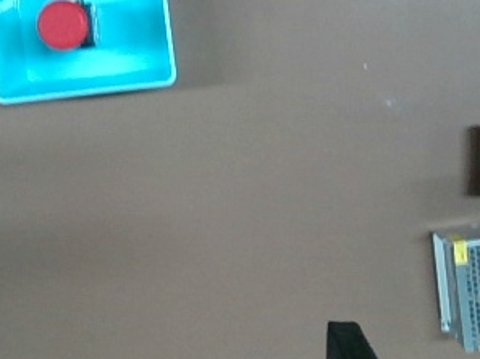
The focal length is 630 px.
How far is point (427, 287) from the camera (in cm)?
57.1
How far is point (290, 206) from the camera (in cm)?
56.6
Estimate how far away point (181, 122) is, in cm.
56.0
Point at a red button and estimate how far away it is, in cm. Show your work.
Pixel: (62, 23)
Opposite edges: (37, 25), (89, 25)
Apparent size = 89 - 37 = 52 px
True size: about 3.9 cm
Depth = focal length * true size / apparent size = 630 * 3.9 / 52 = 47.2 cm
